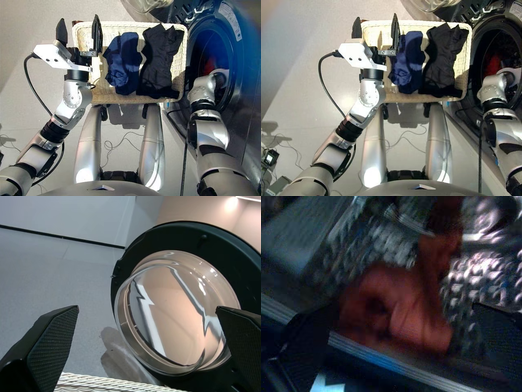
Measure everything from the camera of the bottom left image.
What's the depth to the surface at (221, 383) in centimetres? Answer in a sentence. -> I'd estimate 33.1 cm.
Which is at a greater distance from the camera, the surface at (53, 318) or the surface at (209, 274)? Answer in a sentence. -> The surface at (209, 274), it's more distant.
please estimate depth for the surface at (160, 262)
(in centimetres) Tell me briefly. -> About 32.7 cm from the camera.
